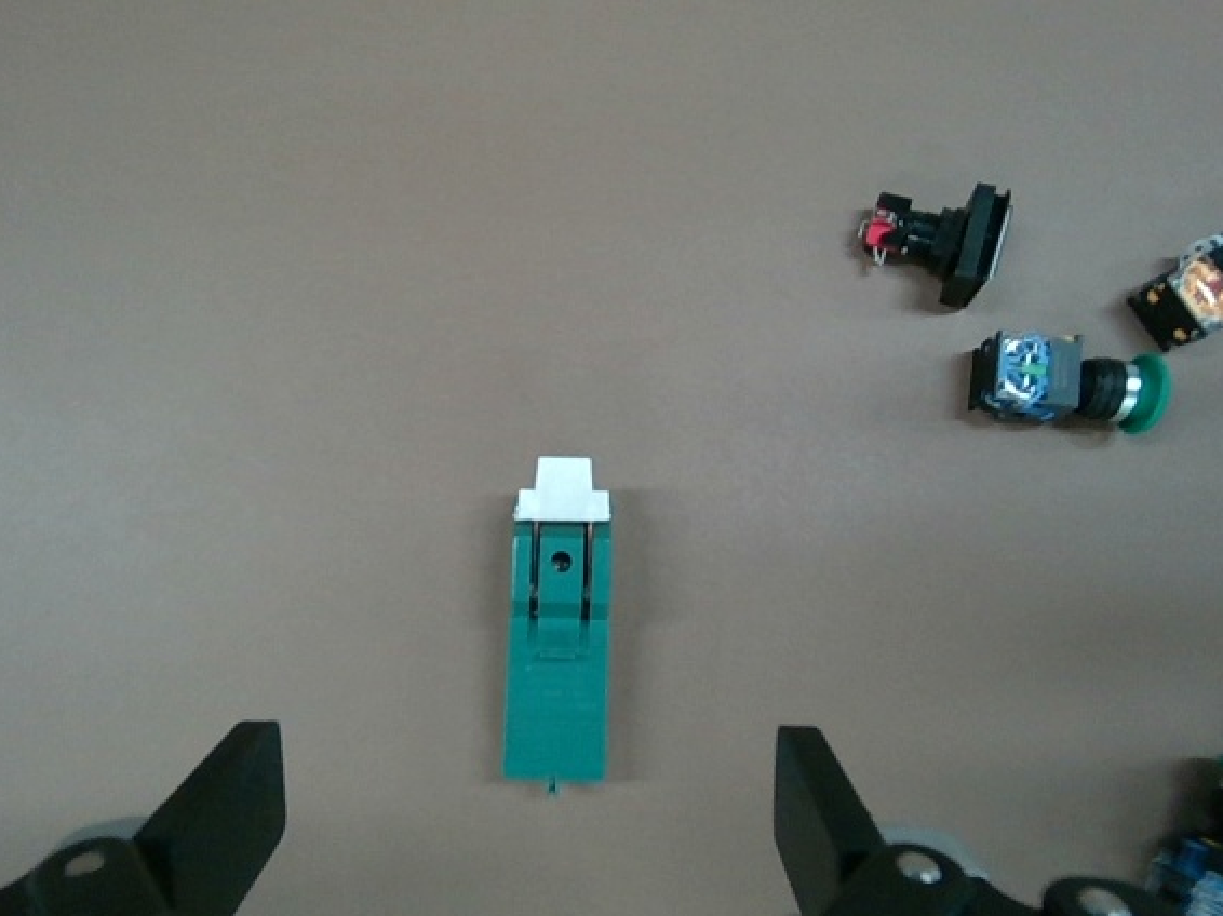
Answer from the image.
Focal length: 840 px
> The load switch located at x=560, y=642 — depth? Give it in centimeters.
Roughly 35.1cm
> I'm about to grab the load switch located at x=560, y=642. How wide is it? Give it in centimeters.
Roughly 4.3cm
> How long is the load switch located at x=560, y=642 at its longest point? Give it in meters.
Roughly 0.137m
